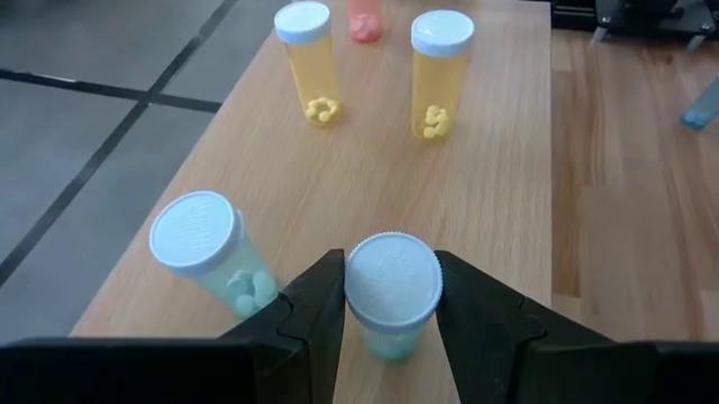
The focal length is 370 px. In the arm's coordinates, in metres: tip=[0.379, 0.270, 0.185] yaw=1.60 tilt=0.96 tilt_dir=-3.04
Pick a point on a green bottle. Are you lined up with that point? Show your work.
Green bottle: at (392, 295)
Spot straight below the gripper: (395, 268)
Offset right in the image ≈ 0.000 m
Offset up in the image ≈ -0.013 m
Image right, in the arm's axes = (cos(yaw), sin(yaw)) = (cos(1.60), sin(1.60)) = (-0.029, 1.000)
Image up, in the arm's axes = (-sin(yaw), cos(yaw)) = (-1.000, -0.029)
Move = offset right · image right + offset up · image up = 0.000 · (-0.029, 1.000) + (-0.013) · (-1.000, -0.029) = (0.013, 0.000) m
Goal = tip + move = (0.379, 0.270) + (0.013, 0.000) = (0.392, 0.270) m
Distance to move = √(0.013² + 0.000²) = 0.013 m
Lined up (within 0.02 m)? 0.013 < 0.02, so yes
